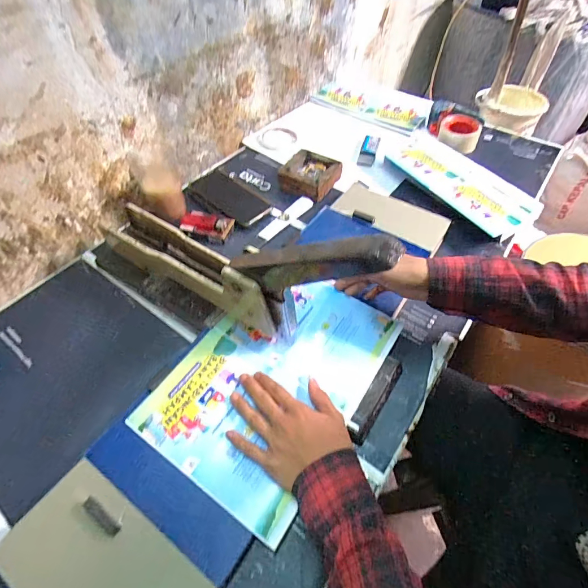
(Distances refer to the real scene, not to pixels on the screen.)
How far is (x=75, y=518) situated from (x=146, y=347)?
0.220 meters

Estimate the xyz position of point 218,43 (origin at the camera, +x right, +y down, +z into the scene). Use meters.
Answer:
(-0.140, -0.473, 0.668)

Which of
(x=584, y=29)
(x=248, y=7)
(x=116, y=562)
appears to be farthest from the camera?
(x=584, y=29)

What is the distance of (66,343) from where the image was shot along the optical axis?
558 millimetres

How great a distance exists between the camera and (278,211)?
694 millimetres

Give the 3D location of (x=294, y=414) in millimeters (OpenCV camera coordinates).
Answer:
(2, 135, 411)

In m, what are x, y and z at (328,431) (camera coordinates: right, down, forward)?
(0.039, 0.149, 0.396)

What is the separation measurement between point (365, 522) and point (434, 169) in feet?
2.101

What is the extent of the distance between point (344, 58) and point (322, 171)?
1.649 feet

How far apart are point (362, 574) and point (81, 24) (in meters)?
0.714

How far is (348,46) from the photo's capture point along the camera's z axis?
3.049ft

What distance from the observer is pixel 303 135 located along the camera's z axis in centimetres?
85.7

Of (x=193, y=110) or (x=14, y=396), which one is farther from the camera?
(x=193, y=110)

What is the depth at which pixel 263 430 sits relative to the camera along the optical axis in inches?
16.33

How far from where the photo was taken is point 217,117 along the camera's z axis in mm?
753

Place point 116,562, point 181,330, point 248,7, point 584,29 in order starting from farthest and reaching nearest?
1. point 584,29
2. point 248,7
3. point 181,330
4. point 116,562

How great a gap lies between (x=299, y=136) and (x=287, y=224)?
1.026ft

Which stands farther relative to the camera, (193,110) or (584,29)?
(584,29)

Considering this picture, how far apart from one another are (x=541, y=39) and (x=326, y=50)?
807mm

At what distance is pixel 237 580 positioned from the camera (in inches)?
14.97

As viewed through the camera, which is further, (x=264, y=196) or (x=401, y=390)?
(x=264, y=196)

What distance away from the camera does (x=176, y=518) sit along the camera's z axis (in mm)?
387

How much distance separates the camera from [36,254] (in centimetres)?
61.4
